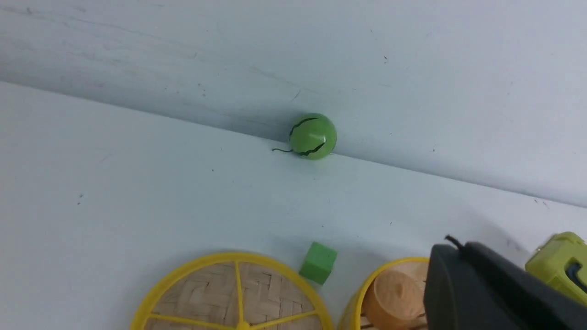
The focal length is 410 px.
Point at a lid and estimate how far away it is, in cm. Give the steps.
Position in the image: (215, 298)
Endpoints: (150, 291), (314, 291)
Apparent span = 314 − 150 = 164 px
True span ≈ 19.3 cm
Depth = focal length × true span ÷ apparent span = 410 × 19.3 ÷ 164 = 48.2 cm
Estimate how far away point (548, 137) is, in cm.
71.2
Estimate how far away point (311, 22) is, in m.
0.585
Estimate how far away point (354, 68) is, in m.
0.635
